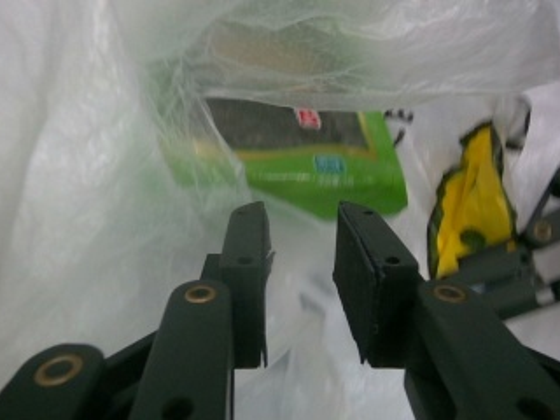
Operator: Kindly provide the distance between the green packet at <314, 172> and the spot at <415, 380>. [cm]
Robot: Roughly 9.6 cm
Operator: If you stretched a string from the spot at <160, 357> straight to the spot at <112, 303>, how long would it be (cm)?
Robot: Roughly 8.0 cm
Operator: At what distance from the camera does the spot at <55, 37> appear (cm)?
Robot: Roughly 15.7 cm
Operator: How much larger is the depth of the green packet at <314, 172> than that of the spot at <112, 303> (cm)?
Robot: Roughly 3.0 cm
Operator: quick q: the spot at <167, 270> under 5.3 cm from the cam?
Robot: No
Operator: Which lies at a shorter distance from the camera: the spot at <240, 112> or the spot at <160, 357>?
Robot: The spot at <160, 357>
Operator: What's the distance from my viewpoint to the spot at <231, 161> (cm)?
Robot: Roughly 14.5 cm
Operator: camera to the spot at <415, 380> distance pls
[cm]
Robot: Roughly 6.8 cm
